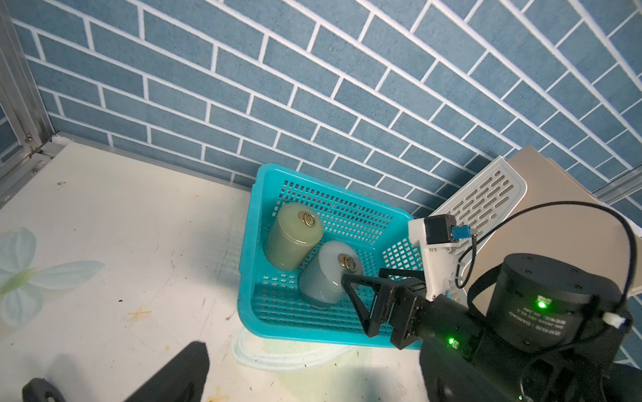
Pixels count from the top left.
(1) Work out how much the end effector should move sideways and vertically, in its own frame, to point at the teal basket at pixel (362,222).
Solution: 10.6 centimeters to the right / 14.7 centimeters down.
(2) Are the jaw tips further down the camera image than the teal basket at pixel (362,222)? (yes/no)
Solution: Yes.
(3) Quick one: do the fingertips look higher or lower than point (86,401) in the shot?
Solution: Higher.
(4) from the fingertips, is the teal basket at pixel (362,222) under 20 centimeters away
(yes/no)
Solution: No.
